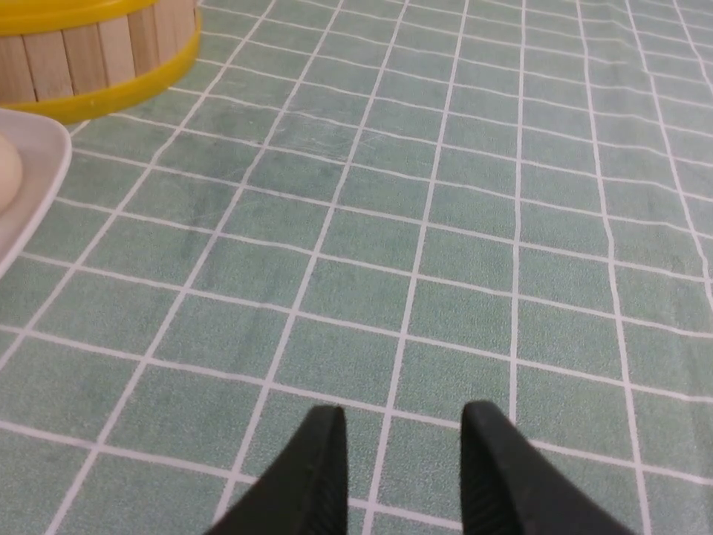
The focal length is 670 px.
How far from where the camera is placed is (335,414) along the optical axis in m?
0.111

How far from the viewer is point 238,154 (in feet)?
1.230

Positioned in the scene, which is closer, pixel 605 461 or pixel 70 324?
pixel 605 461

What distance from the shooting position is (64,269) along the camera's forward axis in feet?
0.976

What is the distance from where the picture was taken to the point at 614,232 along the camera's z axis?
361 mm

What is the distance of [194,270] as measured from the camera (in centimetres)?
30.6

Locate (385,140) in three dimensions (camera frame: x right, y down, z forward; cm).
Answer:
(1.8, -7.5, 40.2)

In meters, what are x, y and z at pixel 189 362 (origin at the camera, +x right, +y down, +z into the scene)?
(-0.066, 0.038, 0.268)

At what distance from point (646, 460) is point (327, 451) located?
7.99 inches

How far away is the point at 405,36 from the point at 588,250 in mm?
247

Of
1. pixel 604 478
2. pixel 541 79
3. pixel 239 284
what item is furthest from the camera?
pixel 541 79

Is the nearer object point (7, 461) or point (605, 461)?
point (7, 461)

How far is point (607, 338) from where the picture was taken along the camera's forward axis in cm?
30.2

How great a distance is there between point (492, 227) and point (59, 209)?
214 millimetres

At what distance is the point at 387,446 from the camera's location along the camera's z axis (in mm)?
250

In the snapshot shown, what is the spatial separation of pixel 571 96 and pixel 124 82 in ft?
0.961

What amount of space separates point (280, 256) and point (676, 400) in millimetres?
185

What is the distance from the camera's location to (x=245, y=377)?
0.266 m

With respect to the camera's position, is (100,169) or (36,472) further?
(100,169)

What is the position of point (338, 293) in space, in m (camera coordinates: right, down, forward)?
(-0.008, 0.012, 0.306)

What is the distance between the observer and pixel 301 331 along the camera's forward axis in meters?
0.287

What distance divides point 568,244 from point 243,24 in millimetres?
292

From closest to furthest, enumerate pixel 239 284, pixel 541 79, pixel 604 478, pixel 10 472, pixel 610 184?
pixel 10 472 → pixel 604 478 → pixel 239 284 → pixel 610 184 → pixel 541 79
